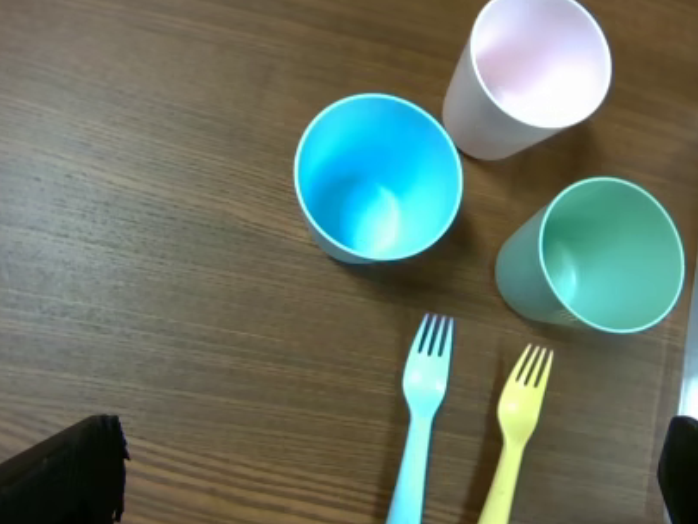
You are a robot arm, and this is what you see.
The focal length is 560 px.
If you had to point to where the green cup isn't, would you point left or right of centre? -> left
Hand placement for shoving the green cup away from the gripper: left or right side of it, from the camera's view? -> left
